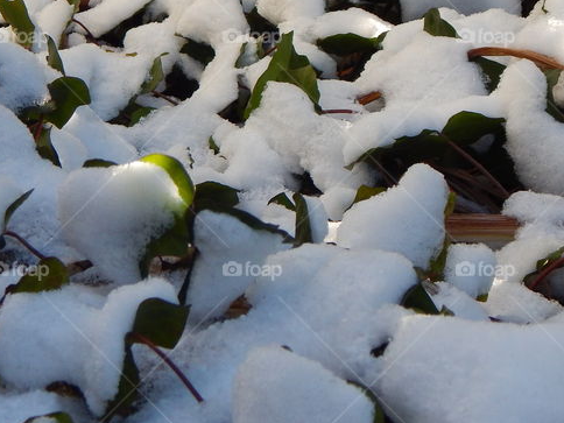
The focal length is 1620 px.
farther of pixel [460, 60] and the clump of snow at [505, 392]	pixel [460, 60]
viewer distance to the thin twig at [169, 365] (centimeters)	75.5
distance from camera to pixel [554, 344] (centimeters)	71.2
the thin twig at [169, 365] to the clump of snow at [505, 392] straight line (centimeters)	15.8
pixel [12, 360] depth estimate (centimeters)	74.2
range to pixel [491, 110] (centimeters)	99.7
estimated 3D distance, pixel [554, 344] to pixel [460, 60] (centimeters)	38.3
